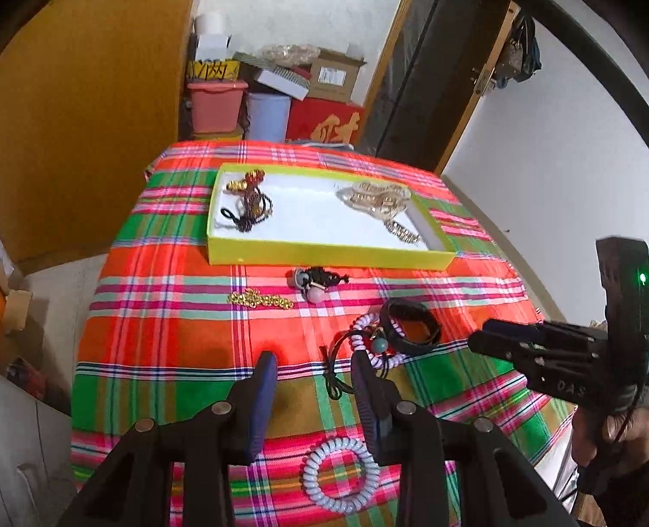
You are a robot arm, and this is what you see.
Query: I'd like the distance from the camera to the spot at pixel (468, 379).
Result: 211 millimeters
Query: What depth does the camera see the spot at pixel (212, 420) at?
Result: 64 millimeters
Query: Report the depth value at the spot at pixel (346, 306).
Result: 235 millimeters
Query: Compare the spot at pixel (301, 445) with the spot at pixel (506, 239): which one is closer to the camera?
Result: the spot at pixel (301, 445)
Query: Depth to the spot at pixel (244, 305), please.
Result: 207 millimeters
